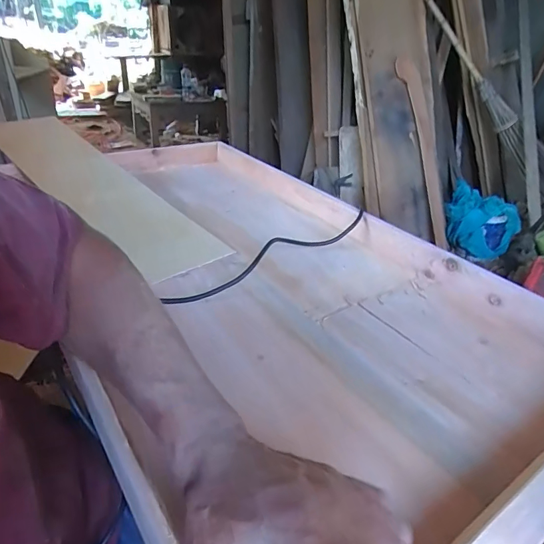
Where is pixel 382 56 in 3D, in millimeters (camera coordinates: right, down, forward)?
(389, -762, 1514)

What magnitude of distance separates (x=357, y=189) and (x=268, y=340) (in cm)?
126.2

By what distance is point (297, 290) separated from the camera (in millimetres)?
559

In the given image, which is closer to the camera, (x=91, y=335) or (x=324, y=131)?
(x=91, y=335)

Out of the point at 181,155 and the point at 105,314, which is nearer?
the point at 105,314

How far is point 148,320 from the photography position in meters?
0.307

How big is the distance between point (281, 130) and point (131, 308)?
80.29 inches

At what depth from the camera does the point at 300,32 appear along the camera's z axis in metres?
1.947

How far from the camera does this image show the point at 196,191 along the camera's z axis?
89.9cm

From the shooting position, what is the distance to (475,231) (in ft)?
5.490

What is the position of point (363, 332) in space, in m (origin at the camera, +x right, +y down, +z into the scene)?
(0.107, 0.070, 0.499)

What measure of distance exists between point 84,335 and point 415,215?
1.479 metres

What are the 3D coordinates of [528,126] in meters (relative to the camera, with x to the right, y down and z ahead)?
(1.202, -0.681, 2.009)

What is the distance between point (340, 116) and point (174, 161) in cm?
94.6

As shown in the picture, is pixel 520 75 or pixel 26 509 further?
pixel 520 75

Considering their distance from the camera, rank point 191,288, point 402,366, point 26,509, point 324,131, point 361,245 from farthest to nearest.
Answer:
point 324,131, point 361,245, point 191,288, point 402,366, point 26,509

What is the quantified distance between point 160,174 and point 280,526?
0.889 metres

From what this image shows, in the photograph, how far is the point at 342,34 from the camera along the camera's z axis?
5.419ft

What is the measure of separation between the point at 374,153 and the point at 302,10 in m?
0.834

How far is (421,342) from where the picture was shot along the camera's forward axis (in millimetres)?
485

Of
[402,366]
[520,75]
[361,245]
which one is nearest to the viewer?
[402,366]

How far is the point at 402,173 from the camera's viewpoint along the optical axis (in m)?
1.569

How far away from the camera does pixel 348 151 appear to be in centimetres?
163.7
